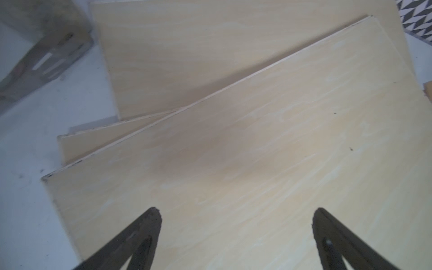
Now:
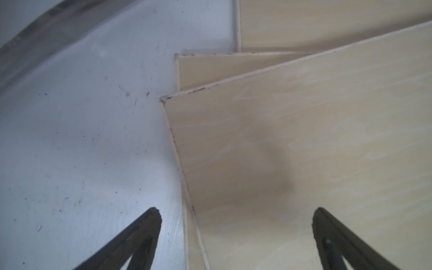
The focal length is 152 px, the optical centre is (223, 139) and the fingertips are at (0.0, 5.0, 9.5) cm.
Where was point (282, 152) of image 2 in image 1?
[156, 192]
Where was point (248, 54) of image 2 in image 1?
[122, 122]
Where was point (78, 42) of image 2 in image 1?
out of view
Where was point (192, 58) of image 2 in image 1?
[73, 136]
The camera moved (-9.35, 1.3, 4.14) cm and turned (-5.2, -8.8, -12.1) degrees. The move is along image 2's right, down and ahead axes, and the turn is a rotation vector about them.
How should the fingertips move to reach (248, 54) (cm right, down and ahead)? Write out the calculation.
Match in image 1: (122, 122)
Lens distortion: small
Corrected for the turn = (122, 122) rotated by (5.2, 8.8, 12.1) degrees = (158, 93)
Disparity in x = 158 - 248 = -90 px
Pixels from centre = 158 - 223 = -65 px
Depth = (focal length · move right - pixels from centre · move ahead) / disparity = (152 · (-9.35) - (-65) · 4.14) / (-90) = (-1421.2 - (-269.1)) / (-90) = -1152.1 / (-90) = 12.8 cm
Right of the camera ≈ 2.1 cm
Down from the camera ≈ -6.7 cm
From the fingertips = (right, down, depth) - fingertips = (2.1, -6.7, 12.8) - (0.0, 5.0, 9.5) = (2.1, -11.7, 3.3) cm
Between the fingers? no
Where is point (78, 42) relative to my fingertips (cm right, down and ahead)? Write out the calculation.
Match in image 1: out of view, so can't triangulate
Depth by eye ≈ 13.0 cm
Right of the camera ≈ -12.5 cm
Down from the camera ≈ -7.8 cm
From the fingertips = (right, down, depth) - fingertips = (-12.5, -7.8, 13.0) - (0.0, 5.0, 9.5) = (-12.5, -12.8, 3.5) cm
Between the fingers? no
